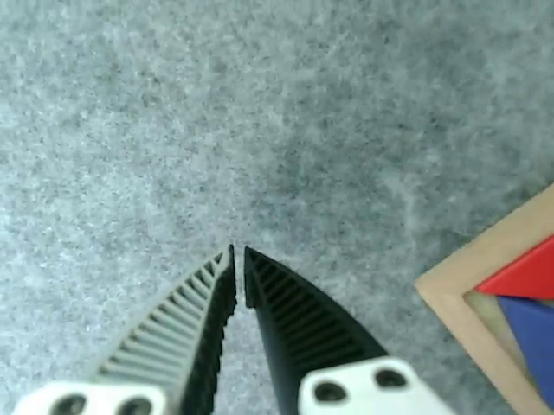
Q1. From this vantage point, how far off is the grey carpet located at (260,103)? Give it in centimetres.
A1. About 12.8 cm

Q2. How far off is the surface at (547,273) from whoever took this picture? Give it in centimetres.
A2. About 12.5 cm

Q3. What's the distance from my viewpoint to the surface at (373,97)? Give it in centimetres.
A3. About 12.5 cm

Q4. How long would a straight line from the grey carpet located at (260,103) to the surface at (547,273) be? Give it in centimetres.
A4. About 10.7 cm

